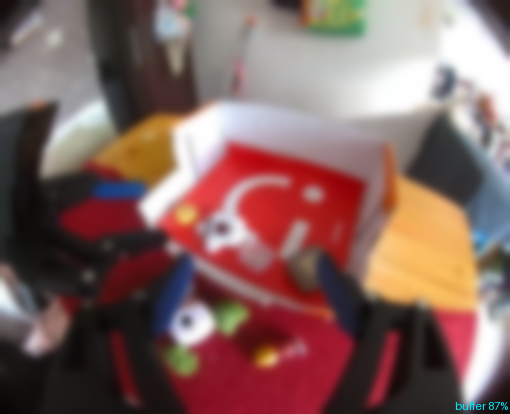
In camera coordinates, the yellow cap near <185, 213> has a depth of 254 millimetres.
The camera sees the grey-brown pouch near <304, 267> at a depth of 203 millimetres.
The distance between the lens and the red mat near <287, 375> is 152 millimetres.
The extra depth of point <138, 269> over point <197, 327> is 59 millimetres.
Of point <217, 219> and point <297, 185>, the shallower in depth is point <217, 219>.
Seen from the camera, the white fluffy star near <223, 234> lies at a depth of 236 millimetres.
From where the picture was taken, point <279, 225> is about 259 millimetres away.
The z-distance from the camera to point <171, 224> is 256 millimetres.
